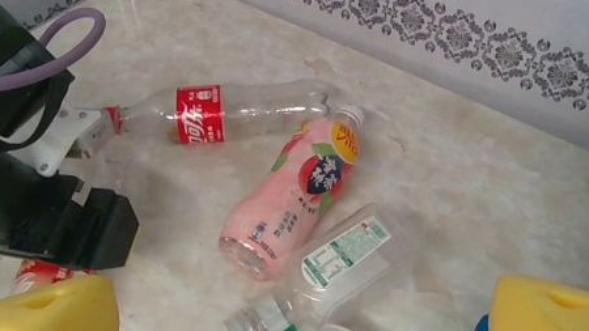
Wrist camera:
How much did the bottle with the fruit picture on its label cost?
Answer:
Can't tell from the photo.
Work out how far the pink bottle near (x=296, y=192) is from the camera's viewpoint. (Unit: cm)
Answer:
45.8
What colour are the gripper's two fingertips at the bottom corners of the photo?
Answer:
Yellow.
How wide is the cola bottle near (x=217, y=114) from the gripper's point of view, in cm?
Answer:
5.9
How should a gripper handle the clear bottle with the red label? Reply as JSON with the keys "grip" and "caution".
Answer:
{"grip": "close gently around the middle of the body", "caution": "thin plastic can crush or roll away"}
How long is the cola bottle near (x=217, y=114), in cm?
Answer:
21.9
